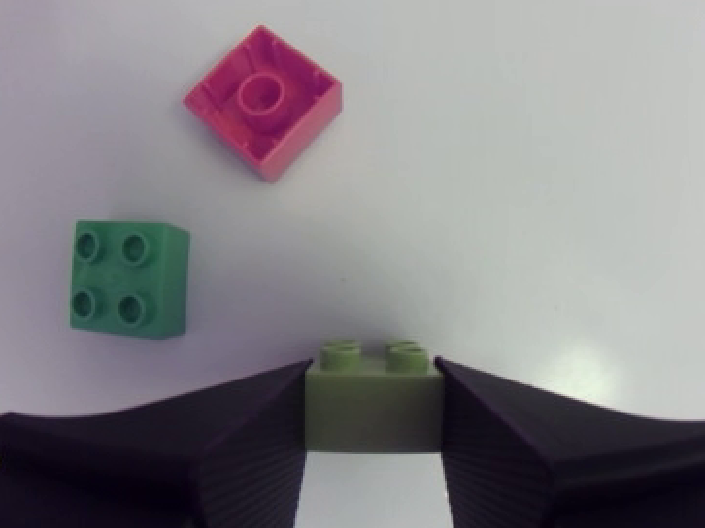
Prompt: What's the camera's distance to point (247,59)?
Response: 114 mm

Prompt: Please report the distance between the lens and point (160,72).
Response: 133 mm

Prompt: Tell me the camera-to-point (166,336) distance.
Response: 114 mm

